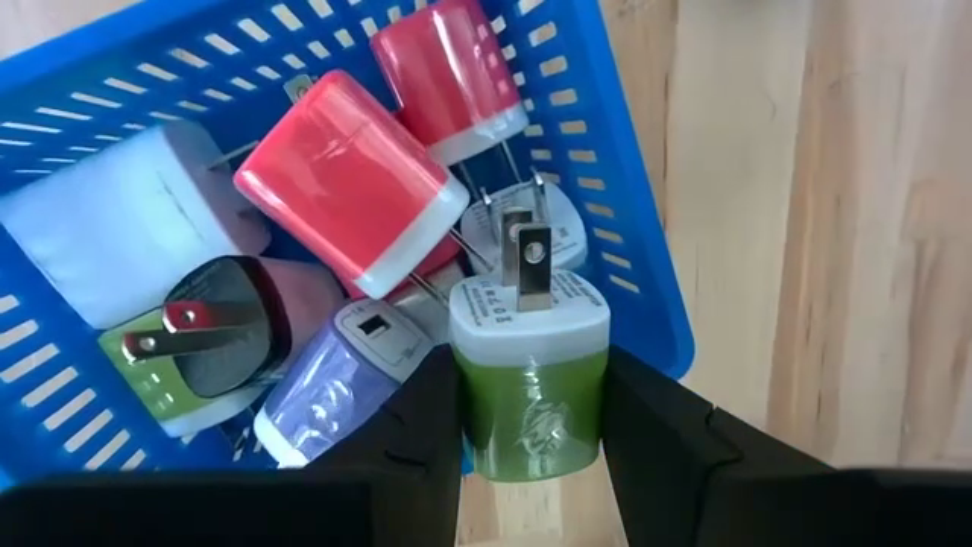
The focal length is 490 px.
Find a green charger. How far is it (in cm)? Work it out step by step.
Position in the image: (532, 316)
Opposite edges: (453, 344), (608, 344)
Span in the image = 608 - 453 = 155 px
True span ~ 2.8 cm
Distance from the camera = focal length * true span / span in the image = 490 * 2.8 / 155 = 8.9 cm
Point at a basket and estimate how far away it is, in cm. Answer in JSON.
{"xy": [193, 60], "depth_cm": 9.5}
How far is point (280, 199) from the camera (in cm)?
8.3
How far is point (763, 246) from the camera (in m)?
0.17
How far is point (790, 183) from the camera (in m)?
0.17
